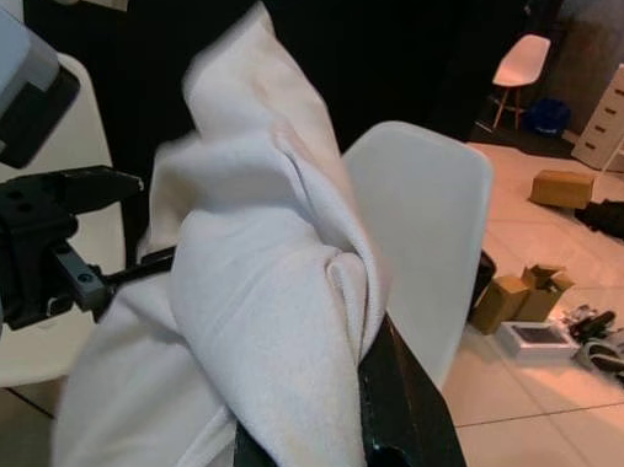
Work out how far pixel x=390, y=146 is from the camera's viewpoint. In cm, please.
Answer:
approximately 88.2 cm
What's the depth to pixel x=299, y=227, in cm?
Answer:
approximately 9.8 cm
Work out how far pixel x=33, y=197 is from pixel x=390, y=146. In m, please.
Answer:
approximately 0.730 m
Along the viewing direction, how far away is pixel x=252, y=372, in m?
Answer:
approximately 0.070 m
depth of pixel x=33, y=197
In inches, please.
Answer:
approximately 8.4 in
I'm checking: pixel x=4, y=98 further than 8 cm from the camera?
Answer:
yes
